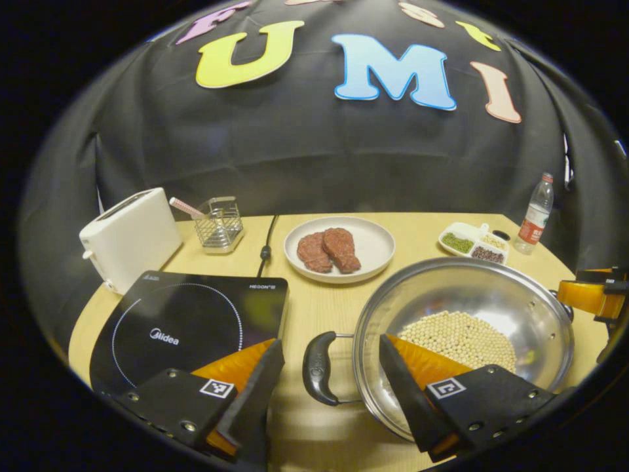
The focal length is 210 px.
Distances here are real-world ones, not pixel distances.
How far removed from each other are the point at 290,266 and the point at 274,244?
10.0 centimetres

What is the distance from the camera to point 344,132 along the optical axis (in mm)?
515

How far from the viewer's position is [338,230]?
1.495ft

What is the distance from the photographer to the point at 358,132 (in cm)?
51.4

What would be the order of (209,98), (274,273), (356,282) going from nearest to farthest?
(356,282)
(274,273)
(209,98)

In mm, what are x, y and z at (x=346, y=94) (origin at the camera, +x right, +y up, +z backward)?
(77, 449, -451)

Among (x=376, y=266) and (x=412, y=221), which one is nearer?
(x=376, y=266)

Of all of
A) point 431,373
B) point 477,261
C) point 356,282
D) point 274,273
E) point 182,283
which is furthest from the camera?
point 274,273

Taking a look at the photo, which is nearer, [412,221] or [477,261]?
[477,261]

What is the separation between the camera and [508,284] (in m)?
0.19

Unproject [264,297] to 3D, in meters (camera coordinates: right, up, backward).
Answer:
(-0.067, -0.091, -0.259)

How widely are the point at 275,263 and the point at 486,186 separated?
746 millimetres

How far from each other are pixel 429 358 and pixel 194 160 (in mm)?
731

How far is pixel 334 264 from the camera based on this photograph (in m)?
0.39

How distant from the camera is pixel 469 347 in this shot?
6.84 inches

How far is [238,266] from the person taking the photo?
40.9 cm

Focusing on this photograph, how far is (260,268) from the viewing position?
0.35 metres

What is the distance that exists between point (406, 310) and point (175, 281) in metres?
0.35

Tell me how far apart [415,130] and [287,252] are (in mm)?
525

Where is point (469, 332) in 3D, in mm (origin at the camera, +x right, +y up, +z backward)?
(204, -147, -194)

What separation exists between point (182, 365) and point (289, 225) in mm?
456

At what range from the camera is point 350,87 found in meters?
0.44

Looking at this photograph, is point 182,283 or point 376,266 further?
point 376,266
